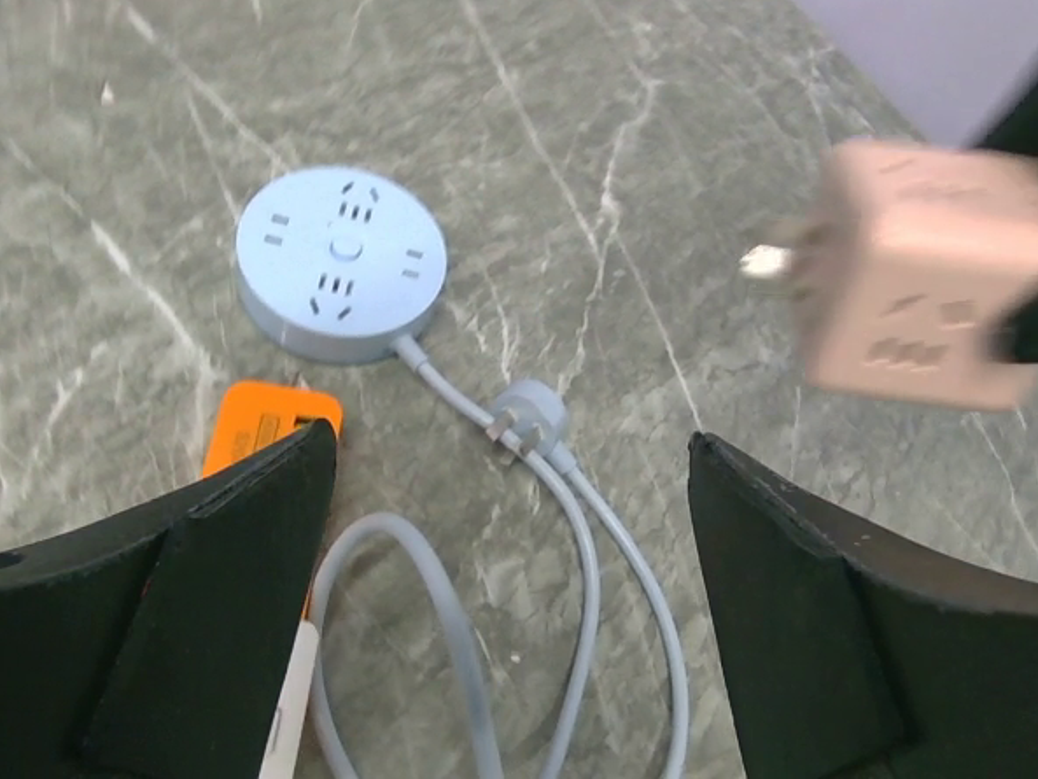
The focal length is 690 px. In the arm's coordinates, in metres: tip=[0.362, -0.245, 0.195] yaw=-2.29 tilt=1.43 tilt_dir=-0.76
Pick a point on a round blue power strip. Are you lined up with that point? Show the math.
Round blue power strip: at (342, 261)
Spot straight below the gripper: (391, 606)
Gap right in the picture: about -0.047 m
Gap up in the picture: about 0.150 m
Picture right, in the arm's axes = (cos(yaw), sin(yaw)) = (cos(-2.29), sin(-2.29)) = (-0.659, -0.752)
Picture up, in the arm's axes = (-sin(yaw), cos(yaw)) = (0.752, -0.659)
Move = gap right * picture right + gap up * picture up = -0.047 * (-0.659, -0.752) + 0.150 * (0.752, -0.659) = (0.144, -0.064) m
New position = tip + move = (0.362, -0.245) + (0.144, -0.064) = (0.506, -0.309) m
Length of the move = sqrt(0.144^2 + (-0.064)^2) = 0.158 m
Lined up (within 0.02 m)? 0.158 >= 0.02, so no
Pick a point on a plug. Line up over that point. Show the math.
Plug: at (921, 240)
Spot straight below the gripper: (391, 606)
Gap right in the picture: about 0.085 m
Gap up in the picture: about 0.046 m
Picture right, in the arm's axes = (cos(yaw), sin(yaw)) = (cos(-2.29), sin(-2.29)) = (-0.659, -0.752)
Picture up, in the arm's axes = (-sin(yaw), cos(yaw)) = (0.752, -0.659)
Move = gap right * picture right + gap up * picture up = 0.085 * (-0.659, -0.752) + 0.046 * (0.752, -0.659) = (-0.021, -0.094) m
New position = tip + move = (0.362, -0.245) + (-0.021, -0.094) = (0.341, -0.339) m
Length of the move = sqrt((-0.021)^2 + (-0.094)^2) = 0.096 m
Lined up before the move (within 0.02 m)? 0.096 >= 0.02, so no
